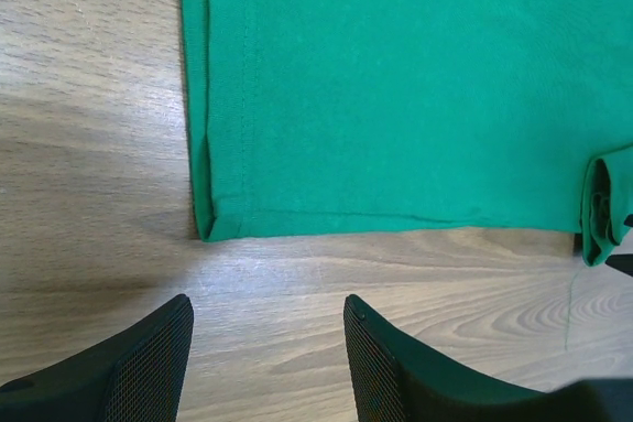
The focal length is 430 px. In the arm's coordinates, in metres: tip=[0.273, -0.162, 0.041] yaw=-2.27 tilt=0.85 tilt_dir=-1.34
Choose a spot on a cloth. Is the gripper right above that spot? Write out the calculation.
Cloth: at (370, 106)
Going straight down, the gripper lands at: (220, 274)
Gap right in the image ~ 0.078 m
Gap up in the image ~ 0.069 m
Image right, in the arm's axes = (cos(yaw), sin(yaw)) = (cos(-2.27), sin(-2.27)) = (-0.644, -0.765)
Image up, in the arm's axes = (-sin(yaw), cos(yaw)) = (0.765, -0.644)
Move = gap right * image right + gap up * image up = 0.078 * (-0.644, -0.765) + 0.069 * (0.765, -0.644) = (0.003, -0.104) m
Goal = tip + move = (0.273, -0.162) + (0.003, -0.104) = (0.276, -0.266) m
Length of the move = sqrt(0.003**2 + (-0.104)**2) = 0.104 m
Lined up (within 0.02 m)? 0.104 >= 0.02, so no
